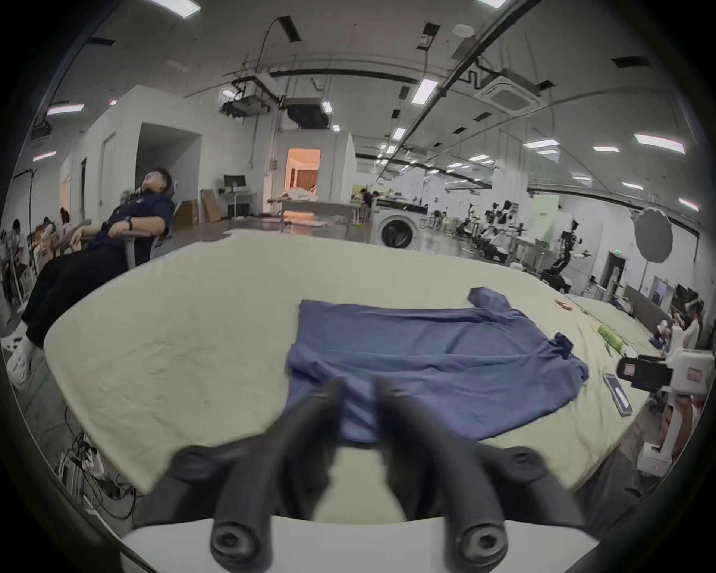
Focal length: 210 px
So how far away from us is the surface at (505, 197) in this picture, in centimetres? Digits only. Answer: 566
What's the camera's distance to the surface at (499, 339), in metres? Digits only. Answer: 0.41
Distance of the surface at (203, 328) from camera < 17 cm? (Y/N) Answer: N
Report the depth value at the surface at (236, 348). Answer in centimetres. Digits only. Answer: 29
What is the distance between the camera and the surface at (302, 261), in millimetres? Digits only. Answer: 714
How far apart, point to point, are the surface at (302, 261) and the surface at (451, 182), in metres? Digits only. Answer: 9.05
